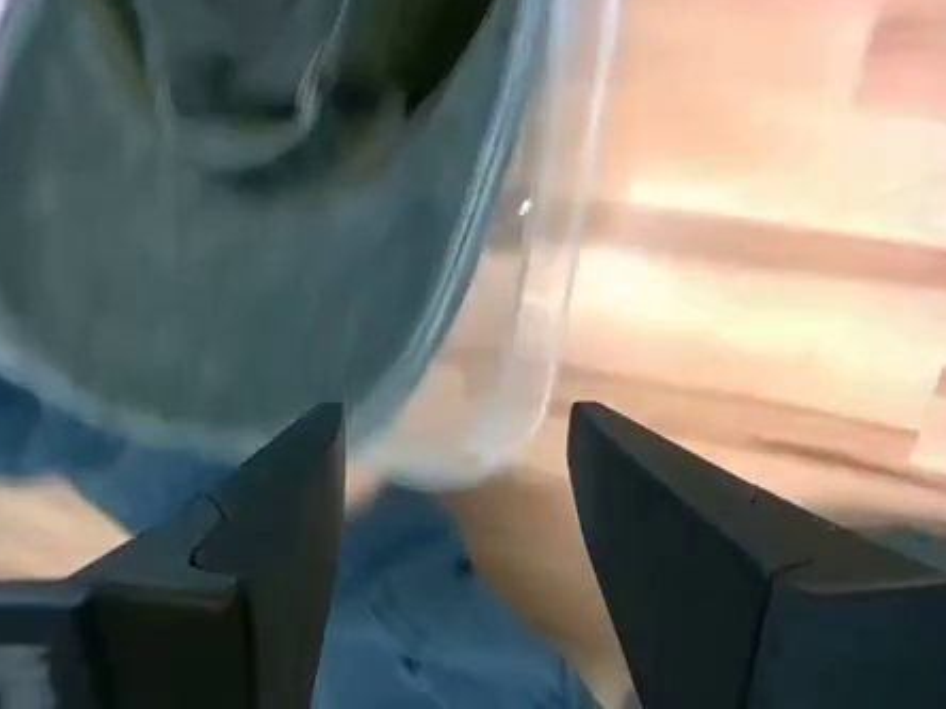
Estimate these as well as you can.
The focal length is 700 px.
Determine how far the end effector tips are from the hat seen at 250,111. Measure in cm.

I'd put it at 19.7cm.

